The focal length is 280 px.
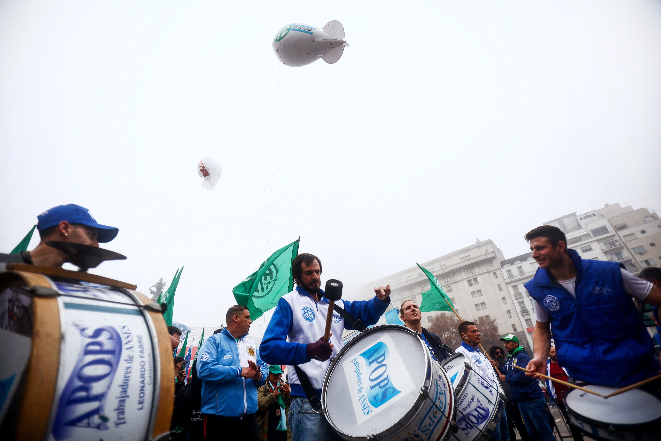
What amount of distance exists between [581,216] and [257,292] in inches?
2405

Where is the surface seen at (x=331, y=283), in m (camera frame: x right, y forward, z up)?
(0.01, 2.07, -0.46)

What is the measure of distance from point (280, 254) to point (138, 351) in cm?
542

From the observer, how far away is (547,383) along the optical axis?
5.58 metres

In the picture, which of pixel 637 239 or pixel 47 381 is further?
pixel 637 239

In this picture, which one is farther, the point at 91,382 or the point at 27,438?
the point at 91,382

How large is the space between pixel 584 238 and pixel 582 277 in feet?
178

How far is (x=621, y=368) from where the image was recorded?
1.86 metres

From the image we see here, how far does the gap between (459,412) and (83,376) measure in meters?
2.59

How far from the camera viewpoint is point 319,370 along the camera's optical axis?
229cm

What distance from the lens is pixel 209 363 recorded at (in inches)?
126

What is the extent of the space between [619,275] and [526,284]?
2.30 ft

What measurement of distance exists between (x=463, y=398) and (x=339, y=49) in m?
7.76

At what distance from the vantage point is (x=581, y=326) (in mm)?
2162

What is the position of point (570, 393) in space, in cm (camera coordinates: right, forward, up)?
(169, 199, -121)

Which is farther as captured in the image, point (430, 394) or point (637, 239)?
point (637, 239)

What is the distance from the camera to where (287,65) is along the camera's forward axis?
311 inches

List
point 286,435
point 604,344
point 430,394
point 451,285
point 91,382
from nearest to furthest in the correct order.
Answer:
point 91,382, point 430,394, point 604,344, point 286,435, point 451,285

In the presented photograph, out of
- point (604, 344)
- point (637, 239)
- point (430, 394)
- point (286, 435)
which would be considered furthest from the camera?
point (637, 239)

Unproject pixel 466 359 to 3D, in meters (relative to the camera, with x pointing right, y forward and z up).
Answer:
(1.36, 2.82, -1.38)

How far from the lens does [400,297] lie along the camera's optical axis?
183 ft

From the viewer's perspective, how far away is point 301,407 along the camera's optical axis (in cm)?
218

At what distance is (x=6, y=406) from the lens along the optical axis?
1.06 meters
